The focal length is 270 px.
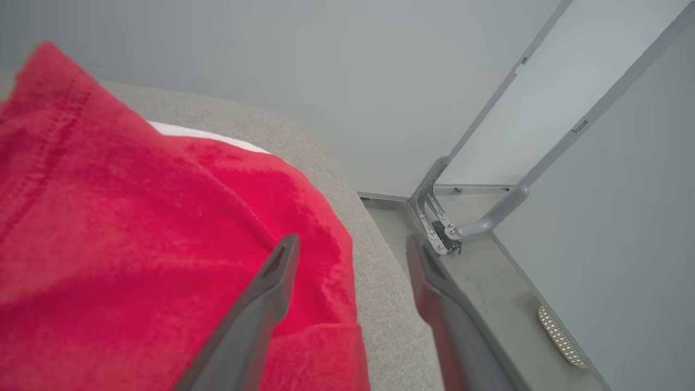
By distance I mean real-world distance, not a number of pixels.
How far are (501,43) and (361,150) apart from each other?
1.313ft

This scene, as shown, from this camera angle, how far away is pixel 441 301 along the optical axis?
0.260ft

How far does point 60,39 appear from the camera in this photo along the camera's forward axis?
1.188 ft

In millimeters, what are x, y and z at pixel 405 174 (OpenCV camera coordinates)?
(184, -132, 832)

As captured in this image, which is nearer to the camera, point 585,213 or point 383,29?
point 383,29

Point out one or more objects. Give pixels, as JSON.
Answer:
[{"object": "garment", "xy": [136, 245]}, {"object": "metal hinge bracket", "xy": [434, 228]}]

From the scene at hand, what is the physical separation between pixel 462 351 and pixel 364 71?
59.4cm

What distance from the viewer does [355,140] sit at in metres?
0.676

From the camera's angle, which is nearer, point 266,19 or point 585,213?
point 266,19

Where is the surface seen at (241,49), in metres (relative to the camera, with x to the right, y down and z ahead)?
(-0.181, -0.288, 0.455)

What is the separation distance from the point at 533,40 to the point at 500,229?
0.463m

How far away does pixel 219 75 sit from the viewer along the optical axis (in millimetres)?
473

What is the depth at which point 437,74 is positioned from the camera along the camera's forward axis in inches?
24.08

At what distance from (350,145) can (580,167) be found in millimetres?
531

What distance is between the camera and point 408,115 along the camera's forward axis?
670 mm

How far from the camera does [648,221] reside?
49.3 cm

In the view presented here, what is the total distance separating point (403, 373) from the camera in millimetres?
134
